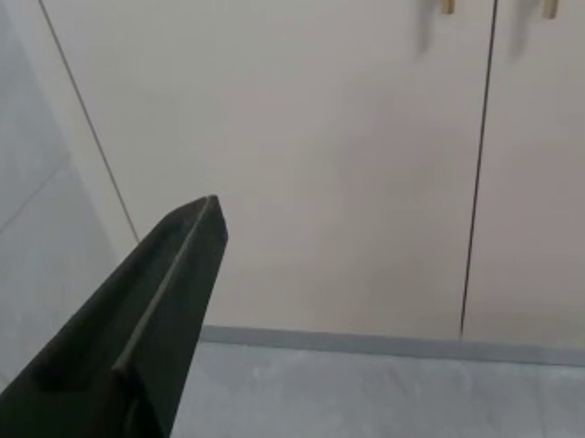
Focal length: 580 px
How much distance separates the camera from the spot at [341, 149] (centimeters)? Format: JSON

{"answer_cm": 58.1}

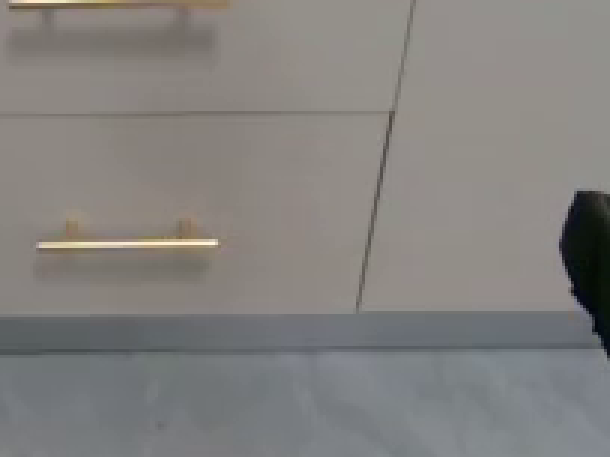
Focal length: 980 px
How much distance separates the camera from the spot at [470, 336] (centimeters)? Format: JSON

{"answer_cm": 99.7}

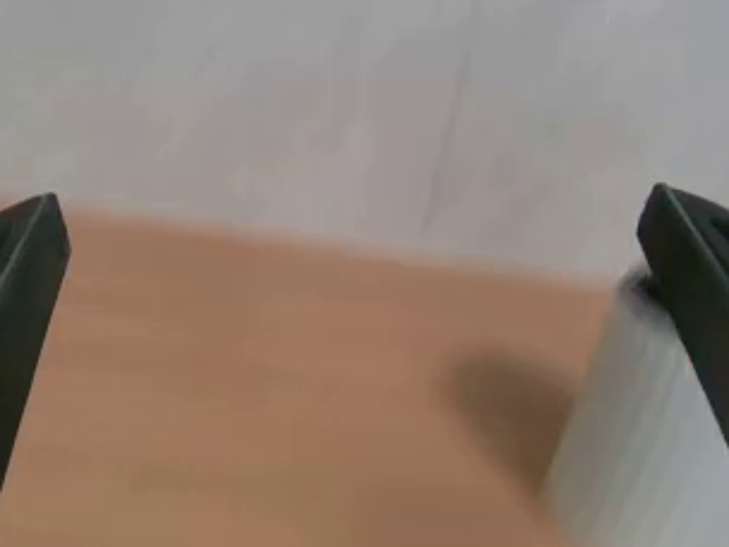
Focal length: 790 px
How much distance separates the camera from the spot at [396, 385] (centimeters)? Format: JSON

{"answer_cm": 72.2}

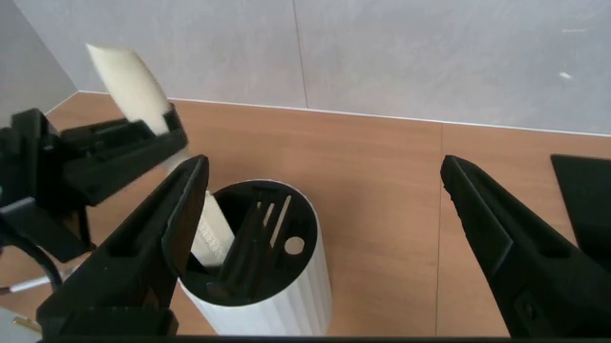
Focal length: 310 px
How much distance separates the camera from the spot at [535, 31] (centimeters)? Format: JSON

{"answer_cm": 49.8}

